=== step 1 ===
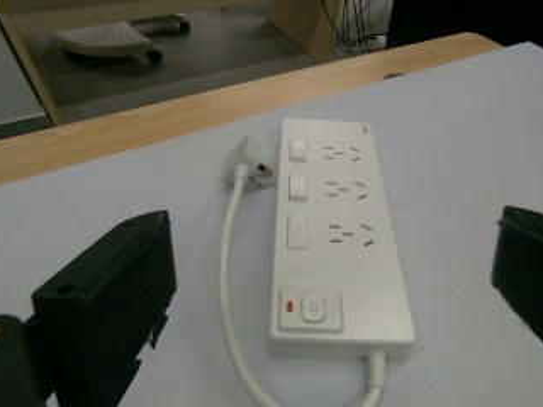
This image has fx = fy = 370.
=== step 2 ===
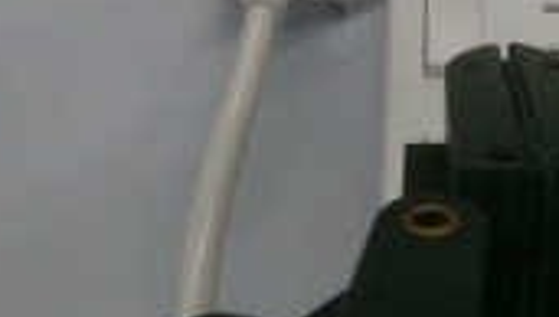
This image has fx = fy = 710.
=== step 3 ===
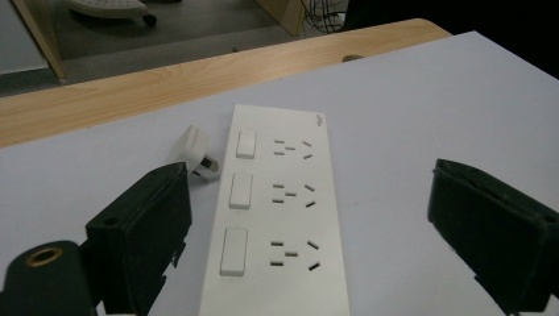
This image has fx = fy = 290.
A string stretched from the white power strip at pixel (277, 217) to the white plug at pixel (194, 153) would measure 7.6cm.
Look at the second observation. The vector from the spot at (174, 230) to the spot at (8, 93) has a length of 6.2cm.
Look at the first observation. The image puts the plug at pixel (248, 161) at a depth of 29.6cm.
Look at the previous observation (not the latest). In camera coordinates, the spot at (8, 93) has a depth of 20.4cm.
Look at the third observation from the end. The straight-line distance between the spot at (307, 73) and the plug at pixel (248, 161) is 25.6cm.
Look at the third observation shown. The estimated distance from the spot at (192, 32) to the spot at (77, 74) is 62.9cm.
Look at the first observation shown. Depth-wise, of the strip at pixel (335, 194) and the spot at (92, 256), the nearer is the spot at (92, 256).
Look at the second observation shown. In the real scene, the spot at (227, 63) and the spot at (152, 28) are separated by 2.5cm, point to point.
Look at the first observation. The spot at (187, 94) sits 160.0cm from the camera.
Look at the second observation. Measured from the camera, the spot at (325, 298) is 16.8cm away.
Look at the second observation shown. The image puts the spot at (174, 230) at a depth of 18.0cm.
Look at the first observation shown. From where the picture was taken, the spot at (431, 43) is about 57.8cm away.
